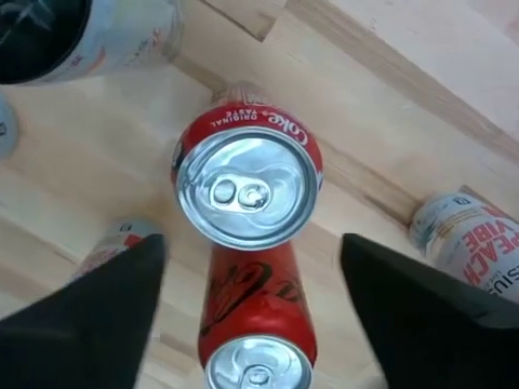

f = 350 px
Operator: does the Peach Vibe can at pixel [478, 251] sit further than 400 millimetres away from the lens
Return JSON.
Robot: {"estimate": false}
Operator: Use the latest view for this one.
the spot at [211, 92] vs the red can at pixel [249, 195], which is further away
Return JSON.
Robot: {"estimate": "spot at [211, 92]"}
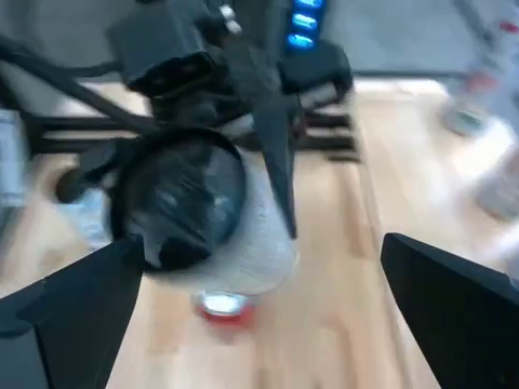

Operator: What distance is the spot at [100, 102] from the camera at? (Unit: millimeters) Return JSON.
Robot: {"estimate_mm": 523}
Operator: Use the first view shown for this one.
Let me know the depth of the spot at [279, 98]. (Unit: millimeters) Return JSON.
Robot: {"estimate_mm": 246}
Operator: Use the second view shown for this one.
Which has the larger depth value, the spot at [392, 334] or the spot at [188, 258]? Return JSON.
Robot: {"estimate": "spot at [392, 334]"}
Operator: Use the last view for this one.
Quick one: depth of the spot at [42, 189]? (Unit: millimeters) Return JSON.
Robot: {"estimate_mm": 559}
